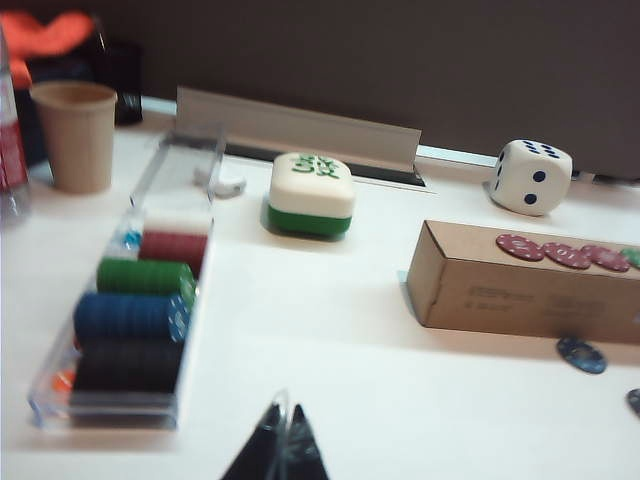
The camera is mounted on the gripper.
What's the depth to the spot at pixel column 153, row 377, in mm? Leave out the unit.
248
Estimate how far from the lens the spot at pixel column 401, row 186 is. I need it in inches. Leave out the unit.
25.0
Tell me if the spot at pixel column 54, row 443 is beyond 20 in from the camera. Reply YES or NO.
NO.
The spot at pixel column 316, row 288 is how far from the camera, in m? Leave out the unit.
0.398
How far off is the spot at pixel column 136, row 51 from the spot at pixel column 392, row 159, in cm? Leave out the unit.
40.0
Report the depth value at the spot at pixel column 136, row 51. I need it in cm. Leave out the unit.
63.8
